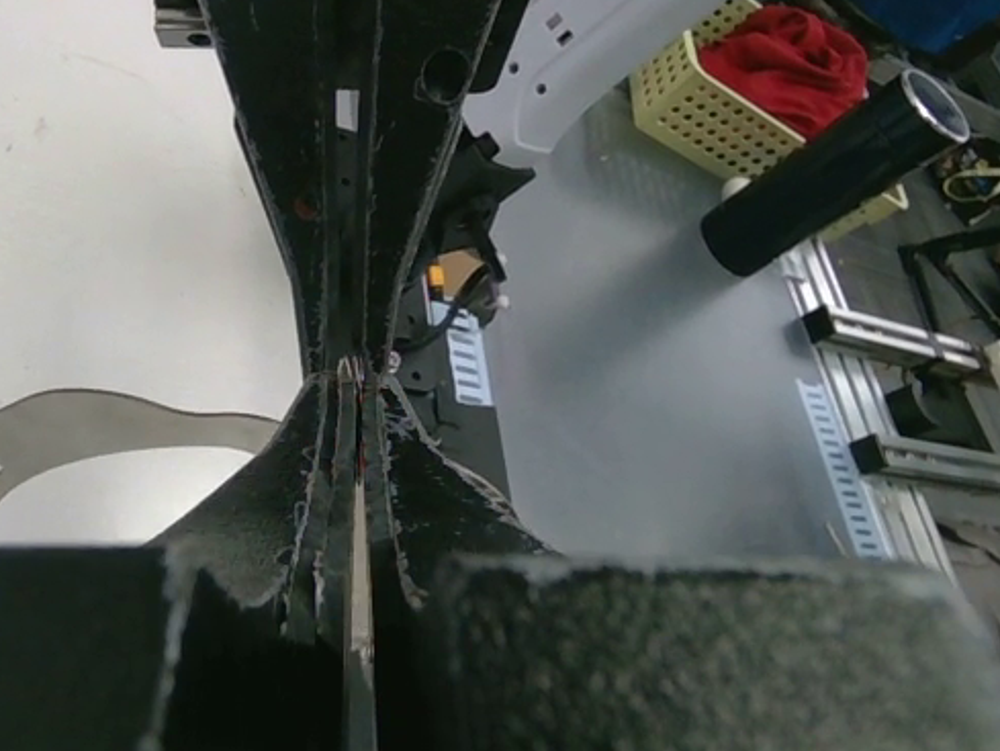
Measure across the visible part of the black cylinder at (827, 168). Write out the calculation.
Actual size ≈ 6.6 cm
Edge pixels: (810, 141), (854, 210)
Size in pixels = √((854 − 810)² + (210 − 141)²) = 82 px
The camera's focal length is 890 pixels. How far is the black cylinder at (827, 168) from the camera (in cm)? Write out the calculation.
Depth = focal length × actual size / size in pixels = 890 × 6.6 / 82 = 71.6 cm
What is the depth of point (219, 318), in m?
0.516
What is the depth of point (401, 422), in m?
0.118
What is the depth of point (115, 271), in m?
0.497
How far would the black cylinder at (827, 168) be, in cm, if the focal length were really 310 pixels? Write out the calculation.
Depth = focal length × actual size / size in pixels = 310 × 6.6 / 82 = 25.0 cm
